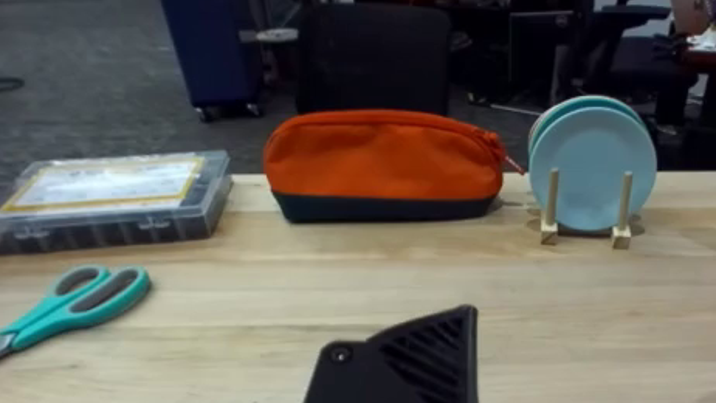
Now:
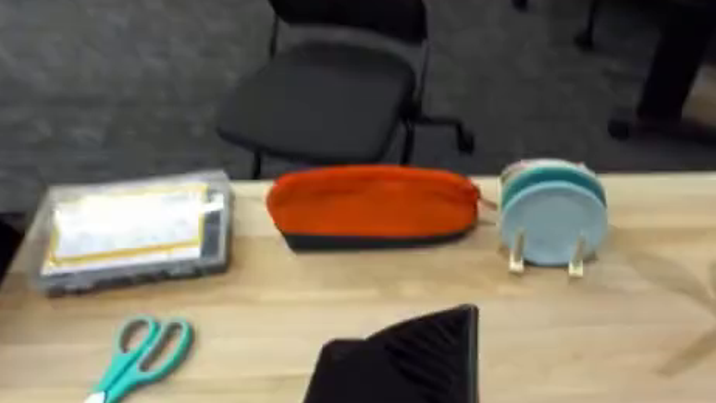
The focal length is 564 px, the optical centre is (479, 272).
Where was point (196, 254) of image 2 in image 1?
[174, 205]
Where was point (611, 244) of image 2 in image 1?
[660, 220]
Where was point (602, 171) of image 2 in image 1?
hidden
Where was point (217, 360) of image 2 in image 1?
[172, 310]
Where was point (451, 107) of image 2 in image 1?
hidden
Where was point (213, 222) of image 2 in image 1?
[201, 183]
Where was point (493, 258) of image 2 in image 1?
[521, 229]
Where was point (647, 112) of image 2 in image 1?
hidden
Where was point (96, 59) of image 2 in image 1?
hidden
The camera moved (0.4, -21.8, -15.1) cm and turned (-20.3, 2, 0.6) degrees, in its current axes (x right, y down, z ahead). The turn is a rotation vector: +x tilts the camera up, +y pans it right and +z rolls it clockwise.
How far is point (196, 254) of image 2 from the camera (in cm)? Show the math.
Match in image 1: (174, 205)
Lens distortion: small
Without the rotation = (174, 205) rotated by (20.3, -2, -0.6) degrees = (109, -16)
Disparity in y = -16 - 254 = -270 px
Pixels from centre = -16 - 272 = -288 px
Depth = (focal length * move down - pixels from centre * move ahead) / disparity = (564 * (-21.8) - (-288) * (-15.1)) / (-270) = (-12295.2 - 4348.8) / (-270) = -16644 / (-270) = 61.6 cm
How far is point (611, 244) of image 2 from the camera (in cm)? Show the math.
Match in image 1: (660, 220)
Lens distortion: small
Without the rotation = (660, 220) rotated by (20.3, -2, -0.6) degrees = (654, 2)
Disparity in y = 2 - 244 = -242 px
Pixels from centre = 2 - 272 = -270 px
Depth = (focal length * move down - pixels from centre * move ahead) / disparity = (564 * (-21.8) - (-270) * (-15.1)) / (-242) = (-12295.2 - 4077) / (-242) = -16372.2 / (-242) = 67.7 cm
